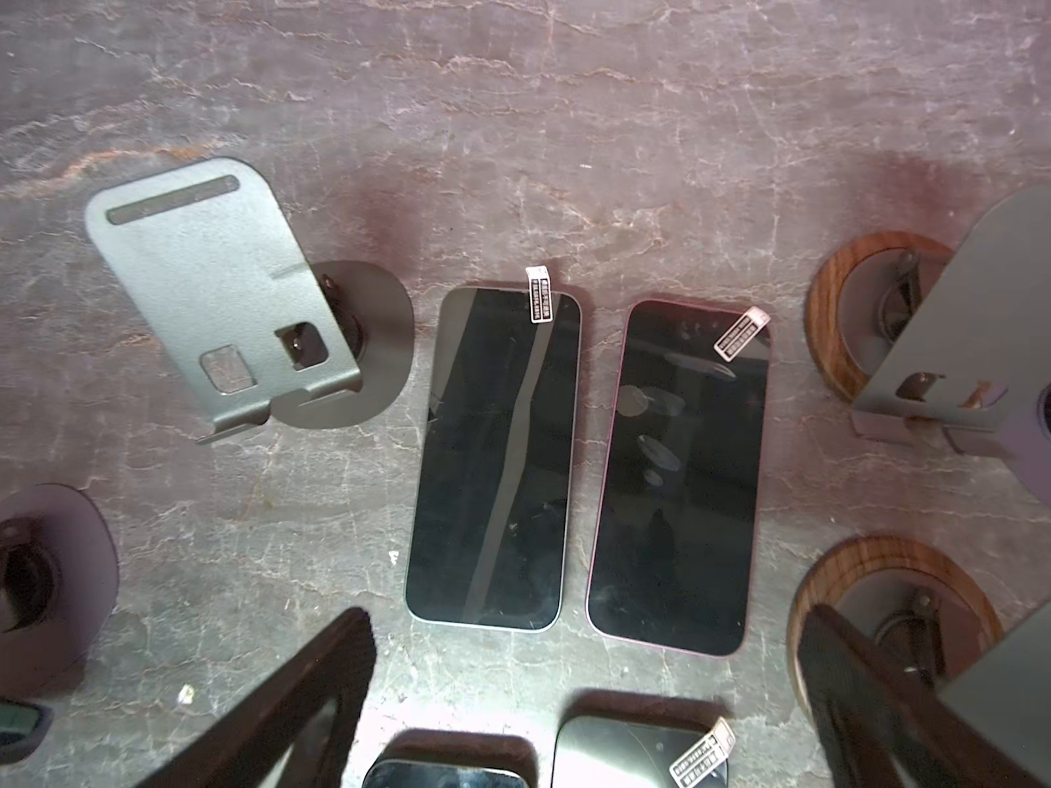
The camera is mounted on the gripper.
The phone near (669, 576) is roughly 6.9 cm across.
